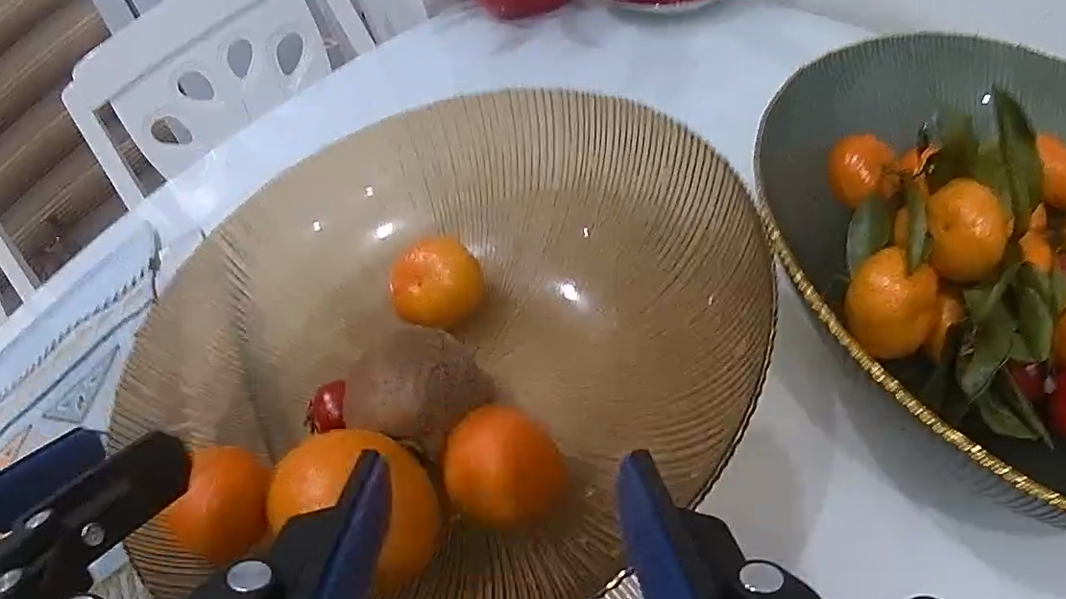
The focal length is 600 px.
Which way must the camera pan, right or left, for the tomato @ (326, 410) to leave the frame without ever passing the middle?
Options: left | right
-> right
Counting sideways only, which of the tangerine @ (501, 470) or the tomato @ (326, 410) sits farther from the left side of the frame?
Options: the tangerine | the tomato
-> the tangerine
